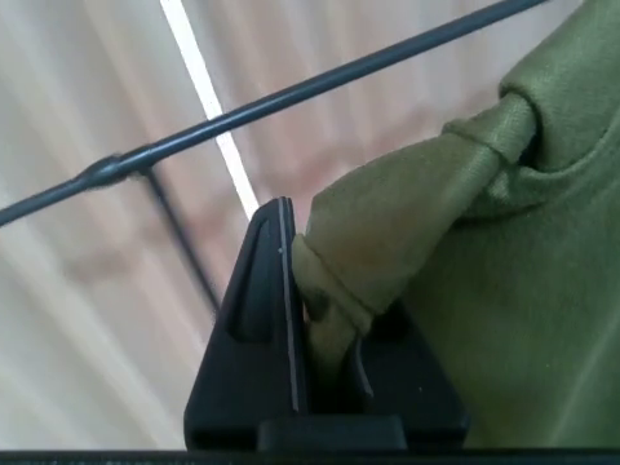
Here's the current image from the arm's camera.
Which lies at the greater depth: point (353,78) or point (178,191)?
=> point (178,191)
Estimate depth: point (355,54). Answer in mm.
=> 754 mm
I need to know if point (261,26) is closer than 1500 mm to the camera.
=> yes
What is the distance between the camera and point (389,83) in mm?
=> 800 mm
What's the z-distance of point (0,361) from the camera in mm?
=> 859 mm
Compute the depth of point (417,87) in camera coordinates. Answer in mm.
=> 814 mm
